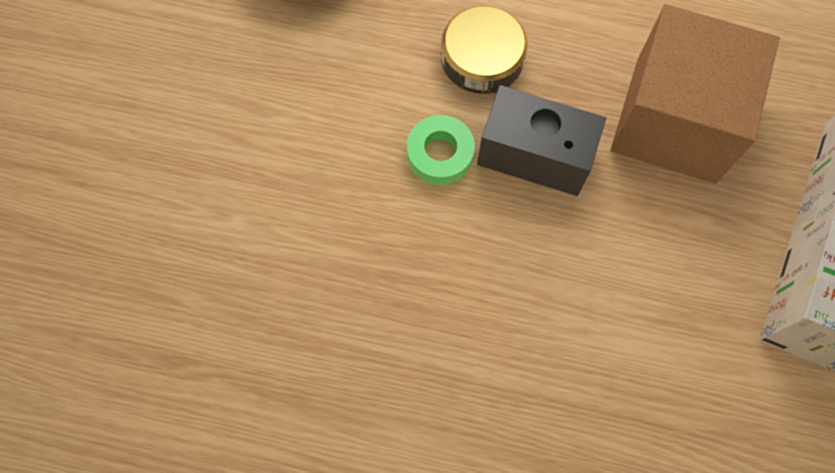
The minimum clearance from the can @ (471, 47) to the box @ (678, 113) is 0.107 m.
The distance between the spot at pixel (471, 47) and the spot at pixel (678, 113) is 0.211 m.
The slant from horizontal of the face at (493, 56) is 0°.
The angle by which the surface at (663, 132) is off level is 90°.
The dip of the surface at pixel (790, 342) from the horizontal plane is 90°.
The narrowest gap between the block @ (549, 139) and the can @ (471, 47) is 0.022 m.
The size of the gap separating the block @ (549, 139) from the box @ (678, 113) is 0.017 m.
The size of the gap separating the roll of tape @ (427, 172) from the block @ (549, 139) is 0.005 m.
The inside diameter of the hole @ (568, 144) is 0.009 m.
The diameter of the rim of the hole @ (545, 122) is 0.028 m.
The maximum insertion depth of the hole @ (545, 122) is 0.014 m.
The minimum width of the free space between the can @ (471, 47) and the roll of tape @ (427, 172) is 0.040 m.
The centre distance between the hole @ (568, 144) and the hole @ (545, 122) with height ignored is 0.029 m.
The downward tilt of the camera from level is 71°.
